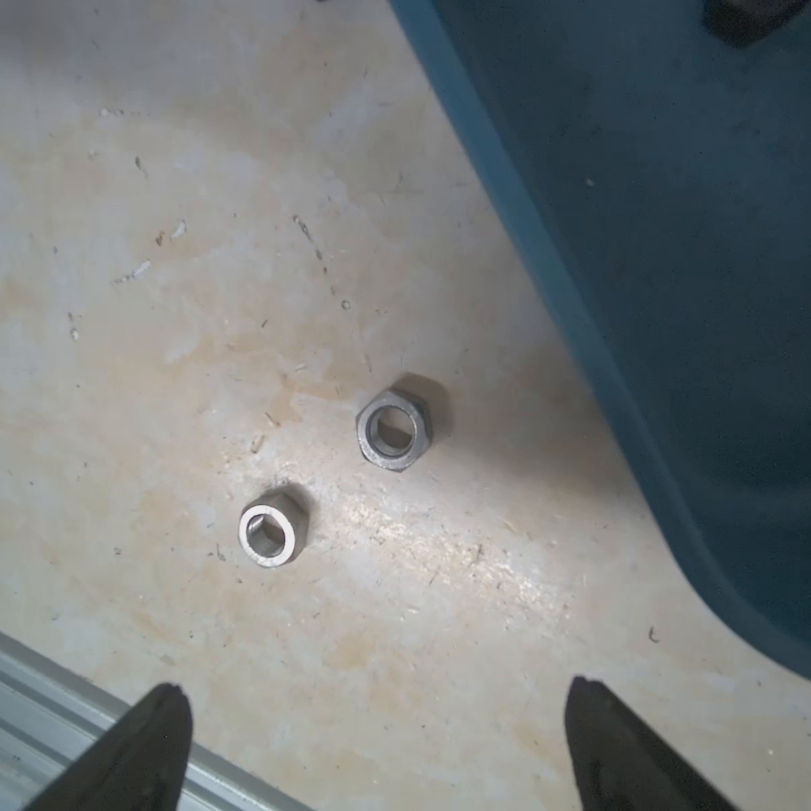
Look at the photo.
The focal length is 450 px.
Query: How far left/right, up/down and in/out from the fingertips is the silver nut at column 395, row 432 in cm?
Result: 0.4 cm to the right; 1.5 cm up; 8.3 cm forward
